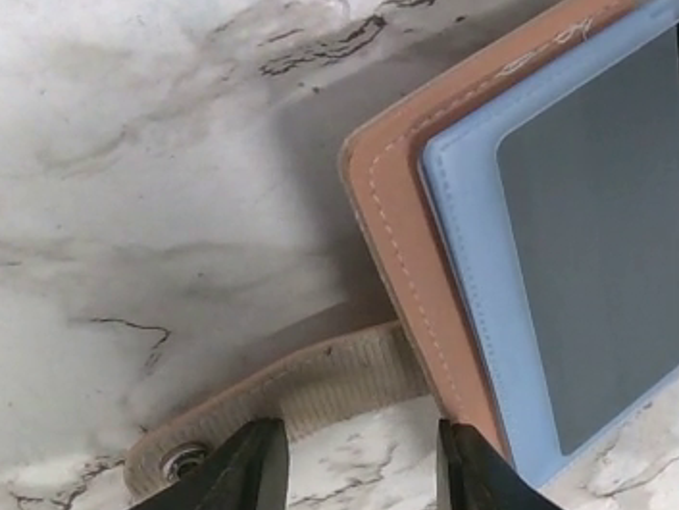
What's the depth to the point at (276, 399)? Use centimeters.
15.2 centimeters
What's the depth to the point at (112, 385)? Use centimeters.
14.4 centimeters
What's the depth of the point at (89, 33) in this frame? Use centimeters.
11.4 centimeters
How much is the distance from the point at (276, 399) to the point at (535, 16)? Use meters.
0.087 meters
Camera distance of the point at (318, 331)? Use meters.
0.153 meters
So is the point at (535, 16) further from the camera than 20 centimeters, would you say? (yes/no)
no
